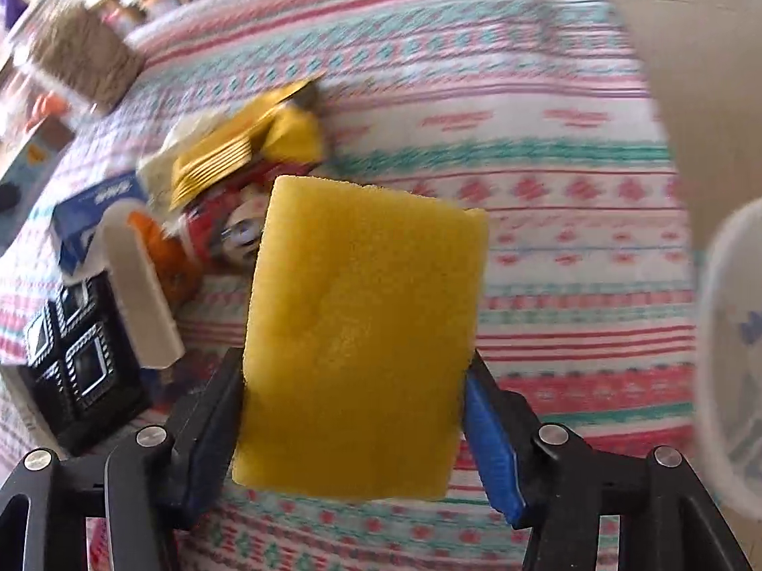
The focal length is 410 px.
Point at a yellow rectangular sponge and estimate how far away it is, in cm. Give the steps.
Location: (364, 349)
Endpoints: (246, 329), (472, 357)
Apparent size = sqrt((472 - 246)^2 + (357 - 329)^2) = 228 px
Physical size: about 5.8 cm
Distance from the camera = focal length * physical size / apparent size = 410 * 5.8 / 228 = 10.4 cm
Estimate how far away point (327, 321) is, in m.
0.10
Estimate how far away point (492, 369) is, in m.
0.17
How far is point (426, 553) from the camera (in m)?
0.14
